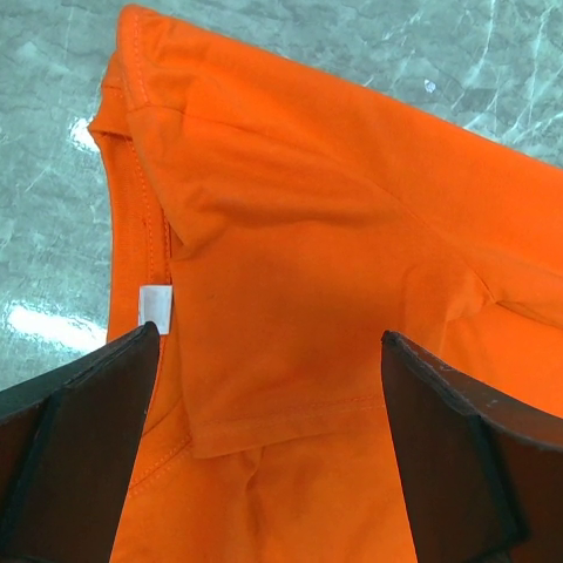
Question: Relative to the point where the closed fingertips meet, find the position of the white label along the camera axes x right, y down, z forward. Give the answer in mm.
Answer: (-60, -11, 84)

